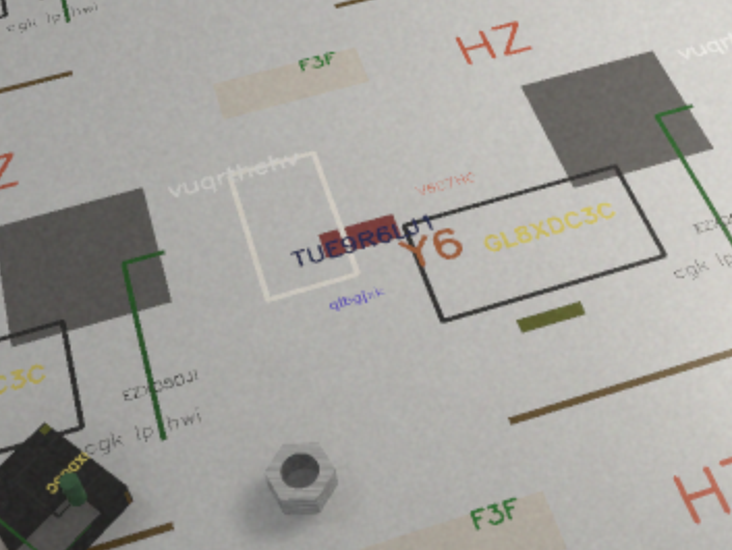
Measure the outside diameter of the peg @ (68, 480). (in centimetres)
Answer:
Approximately 0.7cm.
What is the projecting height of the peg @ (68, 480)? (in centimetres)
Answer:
Approximately 1.6cm.
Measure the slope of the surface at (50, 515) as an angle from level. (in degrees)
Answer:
Approximately 0 degrees.
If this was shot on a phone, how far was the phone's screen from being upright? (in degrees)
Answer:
Approximately 54 degrees.
